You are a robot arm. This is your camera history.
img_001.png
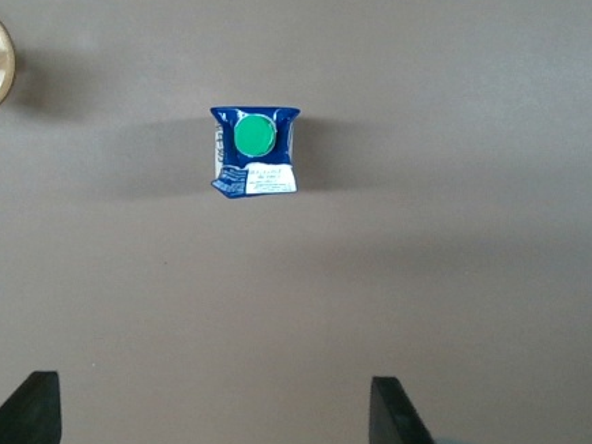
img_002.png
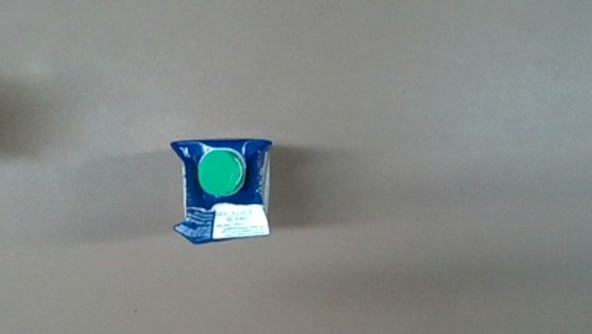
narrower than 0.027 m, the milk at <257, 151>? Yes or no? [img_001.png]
no
